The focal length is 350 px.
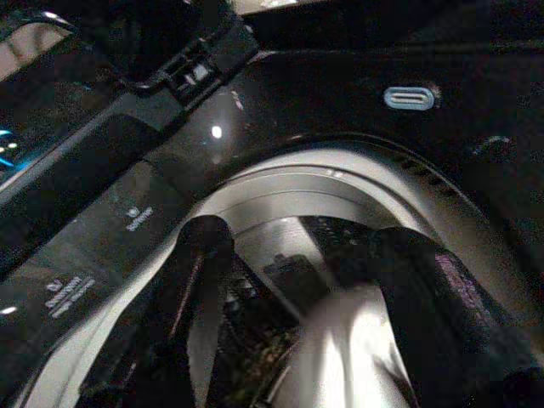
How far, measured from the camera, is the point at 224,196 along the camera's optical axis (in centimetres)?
44.5

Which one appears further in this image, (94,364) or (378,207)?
(378,207)

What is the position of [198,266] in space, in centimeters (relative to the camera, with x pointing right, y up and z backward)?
(-1.7, -1.4, -7.6)

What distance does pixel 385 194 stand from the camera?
317 millimetres

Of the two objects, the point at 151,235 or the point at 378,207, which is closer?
the point at 378,207

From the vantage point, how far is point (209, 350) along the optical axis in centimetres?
7.7

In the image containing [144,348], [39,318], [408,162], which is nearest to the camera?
[144,348]

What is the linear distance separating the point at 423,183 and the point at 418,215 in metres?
0.028

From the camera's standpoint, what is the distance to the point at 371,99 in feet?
0.949

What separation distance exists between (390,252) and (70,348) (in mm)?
383

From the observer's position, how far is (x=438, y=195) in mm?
278

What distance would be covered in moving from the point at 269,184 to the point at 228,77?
0.491 feet

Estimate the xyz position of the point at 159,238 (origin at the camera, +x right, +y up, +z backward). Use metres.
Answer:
(-0.140, -0.041, -0.416)

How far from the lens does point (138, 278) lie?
39.4 centimetres

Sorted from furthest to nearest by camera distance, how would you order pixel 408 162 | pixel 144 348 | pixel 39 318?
1. pixel 39 318
2. pixel 408 162
3. pixel 144 348

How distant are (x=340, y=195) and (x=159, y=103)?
0.663 ft

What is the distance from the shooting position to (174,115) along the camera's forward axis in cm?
30.8

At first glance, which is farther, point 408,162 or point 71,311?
point 71,311

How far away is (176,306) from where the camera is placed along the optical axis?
0.214 feet

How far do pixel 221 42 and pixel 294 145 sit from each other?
137 mm

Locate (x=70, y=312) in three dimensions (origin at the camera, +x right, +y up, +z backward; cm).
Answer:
(-22.1, -11.7, -37.1)

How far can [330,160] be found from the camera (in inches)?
14.45

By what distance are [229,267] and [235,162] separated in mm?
337
